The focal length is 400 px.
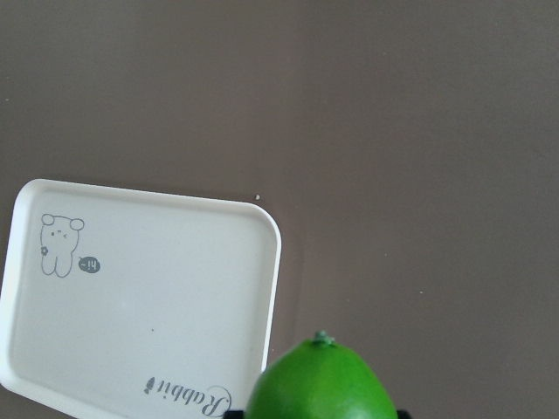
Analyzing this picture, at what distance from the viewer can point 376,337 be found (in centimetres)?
30.5

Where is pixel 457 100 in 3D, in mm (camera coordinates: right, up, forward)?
(131, 80, 299)

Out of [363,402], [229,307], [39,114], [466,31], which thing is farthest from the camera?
[39,114]

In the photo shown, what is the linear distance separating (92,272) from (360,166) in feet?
0.927

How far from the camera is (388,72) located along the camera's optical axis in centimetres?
31.8

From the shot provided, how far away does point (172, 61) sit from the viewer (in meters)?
0.392

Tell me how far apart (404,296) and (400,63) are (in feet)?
0.589

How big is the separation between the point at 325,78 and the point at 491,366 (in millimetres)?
249

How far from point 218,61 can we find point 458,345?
1.014 feet

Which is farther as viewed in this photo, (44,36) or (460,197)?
(44,36)

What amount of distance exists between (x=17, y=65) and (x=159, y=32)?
0.201m

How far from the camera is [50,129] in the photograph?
0.443m

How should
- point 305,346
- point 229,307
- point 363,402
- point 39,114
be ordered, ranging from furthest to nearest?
point 39,114, point 229,307, point 305,346, point 363,402

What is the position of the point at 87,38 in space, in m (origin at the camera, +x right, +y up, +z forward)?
(-0.208, 0.183, 0.435)

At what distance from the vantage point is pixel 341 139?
32.7 centimetres

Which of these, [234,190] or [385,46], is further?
[234,190]

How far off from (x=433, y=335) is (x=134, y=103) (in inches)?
13.52

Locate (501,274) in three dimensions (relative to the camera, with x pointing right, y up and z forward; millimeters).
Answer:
(153, -46, 279)

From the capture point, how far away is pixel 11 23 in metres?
0.481

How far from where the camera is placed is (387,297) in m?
0.304

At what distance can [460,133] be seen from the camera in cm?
29.6

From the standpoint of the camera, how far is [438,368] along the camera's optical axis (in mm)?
288

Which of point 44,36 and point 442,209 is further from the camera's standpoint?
point 44,36
